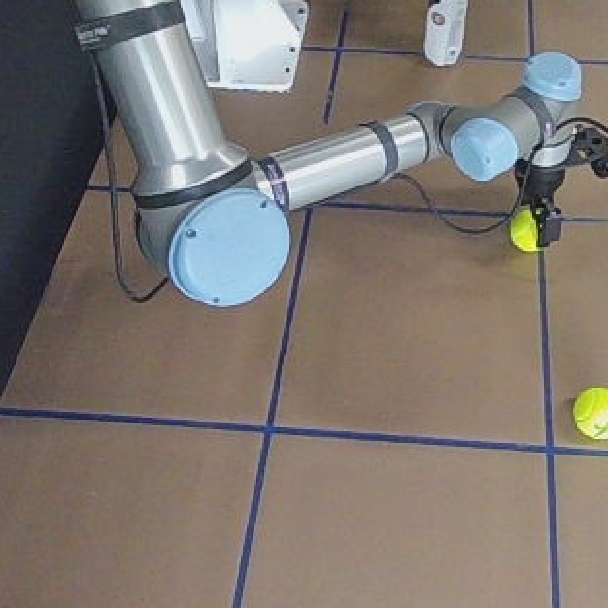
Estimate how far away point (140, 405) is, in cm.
104.8
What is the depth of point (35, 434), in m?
1.021
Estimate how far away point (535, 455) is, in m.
1.004
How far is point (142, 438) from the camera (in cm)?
101.7
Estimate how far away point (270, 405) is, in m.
1.046
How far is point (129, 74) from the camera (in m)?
0.624
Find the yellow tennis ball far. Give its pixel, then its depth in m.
(599, 414), 0.978 m
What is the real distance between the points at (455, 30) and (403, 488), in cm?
83.5
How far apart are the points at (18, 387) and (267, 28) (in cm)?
78.5
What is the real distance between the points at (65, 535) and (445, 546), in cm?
50.1
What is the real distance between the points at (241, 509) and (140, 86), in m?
0.602
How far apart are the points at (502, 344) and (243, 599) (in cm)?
49.7
